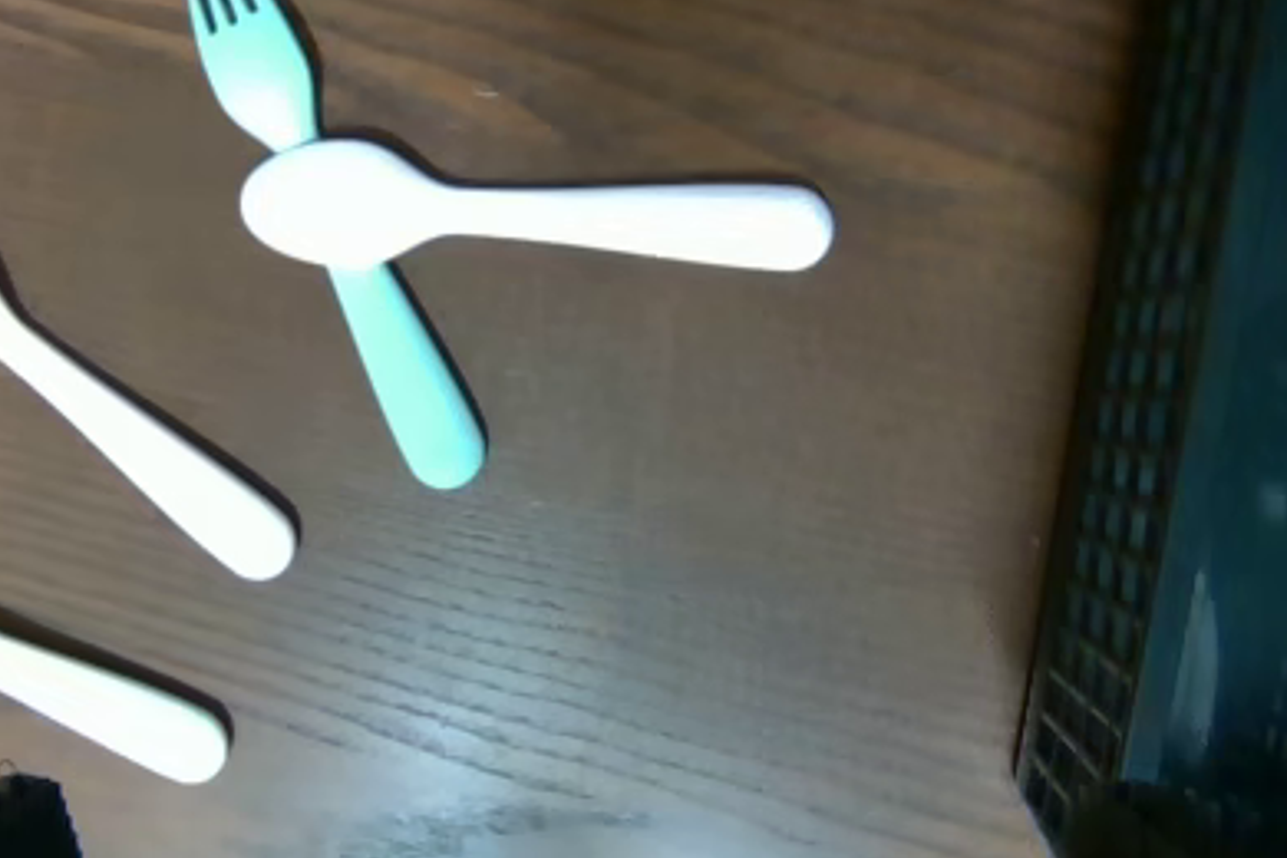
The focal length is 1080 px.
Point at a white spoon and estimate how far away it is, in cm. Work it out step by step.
Location: (341, 206)
Edge pixels: (242, 204), (826, 204)
Apparent span = 826 - 242 = 584 px
Real span ≈ 15.8 cm
Distance from the camera = focal length · real span / apparent span = 1080 · 15.8 / 584 = 29.2 cm
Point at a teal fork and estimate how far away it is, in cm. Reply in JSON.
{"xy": [255, 57], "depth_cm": 28.7}
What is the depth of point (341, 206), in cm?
29.1
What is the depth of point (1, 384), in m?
0.307
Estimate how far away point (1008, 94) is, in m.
0.284
